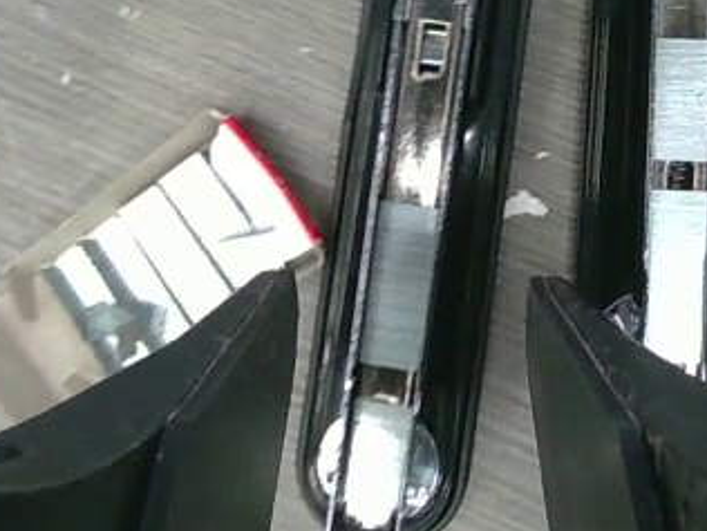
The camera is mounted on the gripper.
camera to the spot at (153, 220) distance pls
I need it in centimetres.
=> 21.6
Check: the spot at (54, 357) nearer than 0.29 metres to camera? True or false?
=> True
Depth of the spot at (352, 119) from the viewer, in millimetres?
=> 194
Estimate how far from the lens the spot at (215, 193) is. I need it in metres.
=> 0.211
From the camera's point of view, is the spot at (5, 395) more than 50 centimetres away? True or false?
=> False
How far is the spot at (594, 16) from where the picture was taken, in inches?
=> 6.9
